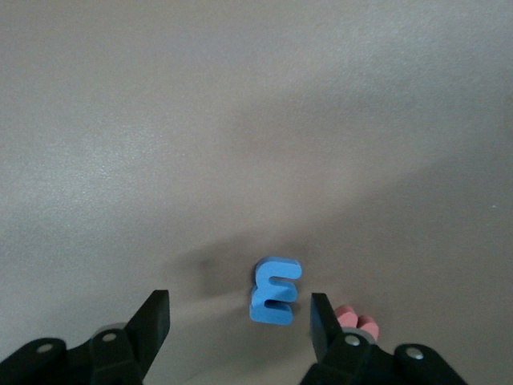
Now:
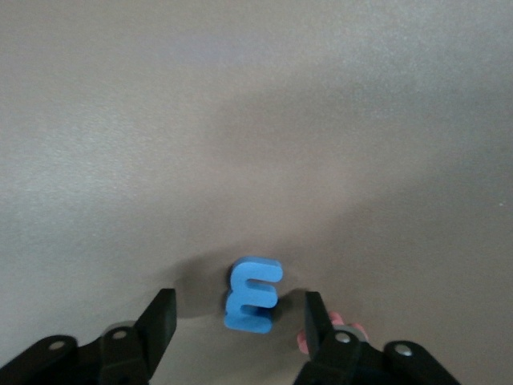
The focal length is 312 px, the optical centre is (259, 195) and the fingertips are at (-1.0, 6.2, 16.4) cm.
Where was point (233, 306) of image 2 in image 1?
[258, 301]
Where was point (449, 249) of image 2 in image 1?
[449, 247]
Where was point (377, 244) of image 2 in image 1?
[385, 243]
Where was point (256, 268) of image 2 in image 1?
[278, 266]
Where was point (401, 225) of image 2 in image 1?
[406, 226]
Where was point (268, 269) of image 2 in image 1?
[289, 268]
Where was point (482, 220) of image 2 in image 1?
[477, 220]
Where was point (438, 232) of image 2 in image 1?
[438, 232]
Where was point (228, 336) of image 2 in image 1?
[254, 328]
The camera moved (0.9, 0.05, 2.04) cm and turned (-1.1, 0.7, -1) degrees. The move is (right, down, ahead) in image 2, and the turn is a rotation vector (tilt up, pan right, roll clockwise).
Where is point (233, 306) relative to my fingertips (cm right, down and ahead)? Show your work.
In image 1: (258, 301)
Lens distortion: small
Without the rotation = (258, 301) rotated by (1.1, -0.7, 1) degrees = (252, 294)
Shift in x = 252 - 233 = 19 px
Pixels from centre = 252 - 259 = -7 px
Depth = (focal length * move right - pixels from centre * move ahead) / shift = (312 * 0.9 - (-7) * 2.04) / 19 = (280.8 - (-14.28)) / 19 = 295.08 / 19 = 15.5 cm
Right of the camera = (x - centre x) * depth / focal length = (233 - 259) * 15.5 / 312 = -1.3 cm
Down from the camera = (y - centre y) * depth / focal length = (306 - 195) * 15.5 / 312 = 5.5 cm
Offset = (right, down, depth) - fingertips = (-1.3, 5.5, 15.5) - (-1.0, 6.2, 16.4) = (-0.3, -0.7, -0.9) cm
Would closing now pinch that exact spot? yes
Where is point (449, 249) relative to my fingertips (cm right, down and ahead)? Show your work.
In image 1: (449, 247)
Lens distortion: small
Without the rotation = (449, 247) rotated by (1.1, -0.7, 1) degrees = (442, 244)
Shift in x = 442 - 449 = -7 px, too small to triangulate
Depth: about 15.4 cm
Right of the camera = (x - centre x) * depth / focal length = (449 - 259) * 15.4 / 312 = 9.4 cm
Down from the camera = (y - centre y) * depth / focal length = (249 - 195) * 15.4 / 312 = 2.7 cm
Offset = (right, down, depth) - fingertips = (9.4, 2.7, 15.4) - (-1.0, 6.2, 16.4) = (10.4, -3.5, -1.0) cm
Would closing now pinch that exact spot? no
